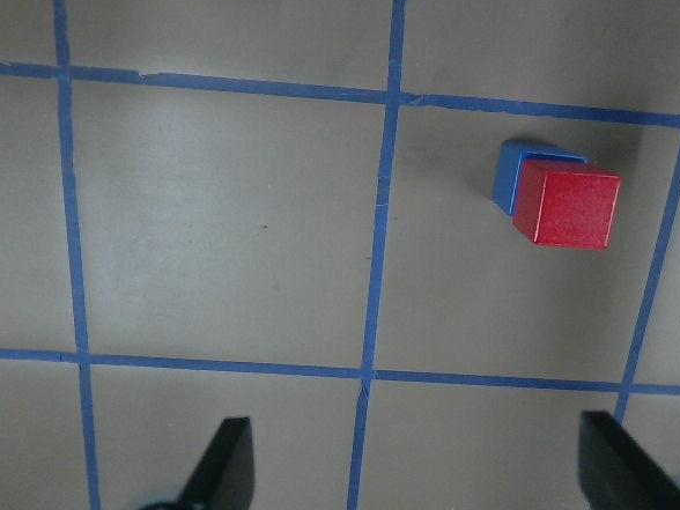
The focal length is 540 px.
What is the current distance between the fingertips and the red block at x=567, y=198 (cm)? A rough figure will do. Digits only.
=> 22
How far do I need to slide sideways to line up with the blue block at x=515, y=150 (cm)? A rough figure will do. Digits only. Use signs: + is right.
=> 9
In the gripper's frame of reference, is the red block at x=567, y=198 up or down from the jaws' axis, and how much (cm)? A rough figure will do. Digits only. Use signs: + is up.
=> 6
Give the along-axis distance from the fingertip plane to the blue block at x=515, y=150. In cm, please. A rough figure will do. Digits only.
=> 24
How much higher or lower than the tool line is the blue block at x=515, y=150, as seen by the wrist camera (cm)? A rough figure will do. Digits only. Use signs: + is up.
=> 9
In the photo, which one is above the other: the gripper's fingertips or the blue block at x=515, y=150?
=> the blue block at x=515, y=150
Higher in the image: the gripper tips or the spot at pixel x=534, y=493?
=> the gripper tips
